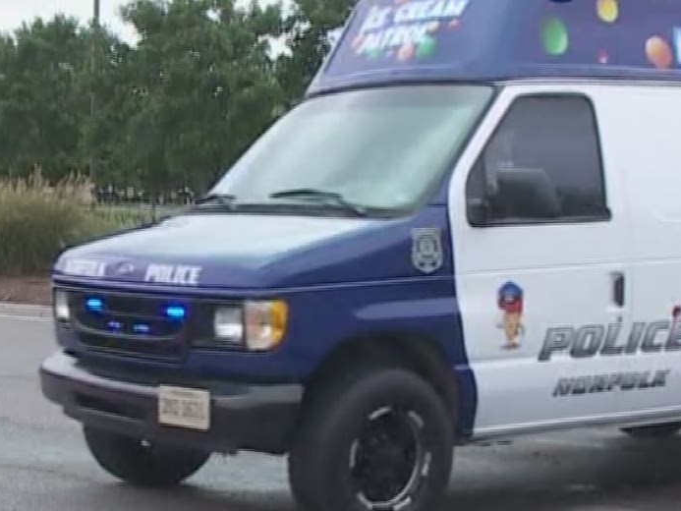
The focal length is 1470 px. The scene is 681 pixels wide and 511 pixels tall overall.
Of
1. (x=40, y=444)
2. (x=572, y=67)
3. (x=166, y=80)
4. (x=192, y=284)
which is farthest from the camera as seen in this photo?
(x=166, y=80)

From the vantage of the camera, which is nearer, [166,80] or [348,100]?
[348,100]

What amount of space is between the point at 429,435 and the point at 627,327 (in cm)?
128

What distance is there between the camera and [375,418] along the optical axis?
643 centimetres

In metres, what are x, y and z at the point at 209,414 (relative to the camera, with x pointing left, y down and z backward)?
(0.55, 0.66, -6.16)

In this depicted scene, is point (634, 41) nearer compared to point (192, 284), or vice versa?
point (192, 284)

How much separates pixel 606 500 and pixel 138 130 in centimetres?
3204

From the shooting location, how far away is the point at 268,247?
6.24 m

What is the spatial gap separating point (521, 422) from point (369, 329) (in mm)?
1046

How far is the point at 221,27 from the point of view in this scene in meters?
38.3

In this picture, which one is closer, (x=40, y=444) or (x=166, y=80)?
(x=40, y=444)

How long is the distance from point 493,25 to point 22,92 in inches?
2295

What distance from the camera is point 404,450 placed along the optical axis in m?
6.58

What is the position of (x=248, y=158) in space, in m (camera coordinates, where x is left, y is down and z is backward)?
(0.49, -0.51, -7.71)

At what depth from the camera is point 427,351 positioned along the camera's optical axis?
6614 mm

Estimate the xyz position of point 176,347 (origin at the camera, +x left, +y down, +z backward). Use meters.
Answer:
(0.71, 0.40, -6.32)

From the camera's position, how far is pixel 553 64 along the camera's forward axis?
7.25 m

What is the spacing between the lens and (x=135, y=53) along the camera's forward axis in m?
40.1

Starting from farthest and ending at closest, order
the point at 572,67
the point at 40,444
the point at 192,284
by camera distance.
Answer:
the point at 40,444, the point at 572,67, the point at 192,284

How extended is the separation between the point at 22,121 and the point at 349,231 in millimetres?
58927

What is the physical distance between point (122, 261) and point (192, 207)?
3.47 ft

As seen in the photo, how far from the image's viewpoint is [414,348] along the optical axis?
21.6ft

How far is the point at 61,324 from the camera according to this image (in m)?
7.11
